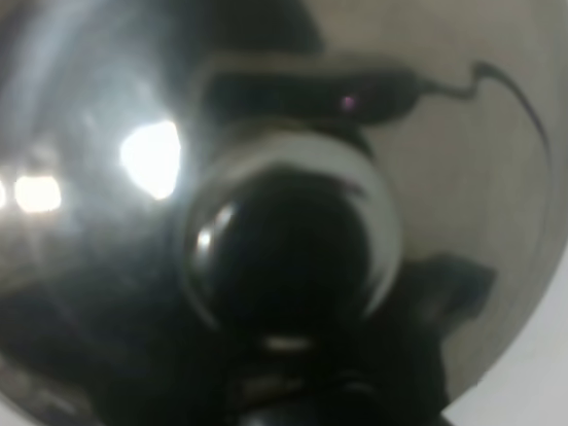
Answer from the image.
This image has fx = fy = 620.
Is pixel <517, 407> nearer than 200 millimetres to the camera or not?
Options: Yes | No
No
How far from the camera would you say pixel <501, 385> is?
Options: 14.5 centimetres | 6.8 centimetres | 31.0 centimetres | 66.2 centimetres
31.0 centimetres
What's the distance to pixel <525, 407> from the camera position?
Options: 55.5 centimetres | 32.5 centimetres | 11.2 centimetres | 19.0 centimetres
32.5 centimetres
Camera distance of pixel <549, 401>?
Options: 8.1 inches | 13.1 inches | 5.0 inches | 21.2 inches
13.1 inches
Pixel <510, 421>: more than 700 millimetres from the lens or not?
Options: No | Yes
No
